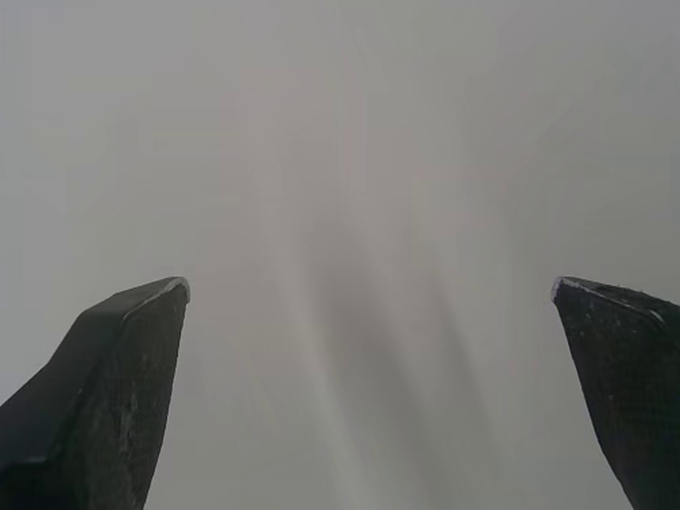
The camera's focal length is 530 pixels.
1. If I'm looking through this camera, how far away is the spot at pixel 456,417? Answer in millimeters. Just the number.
150
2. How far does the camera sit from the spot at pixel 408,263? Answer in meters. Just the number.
0.164
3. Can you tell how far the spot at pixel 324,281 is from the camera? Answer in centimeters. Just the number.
16.9
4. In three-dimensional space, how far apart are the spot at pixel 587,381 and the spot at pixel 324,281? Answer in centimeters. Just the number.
9.3
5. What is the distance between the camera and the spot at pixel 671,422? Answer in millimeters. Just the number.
68
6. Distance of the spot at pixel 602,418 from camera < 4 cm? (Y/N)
N
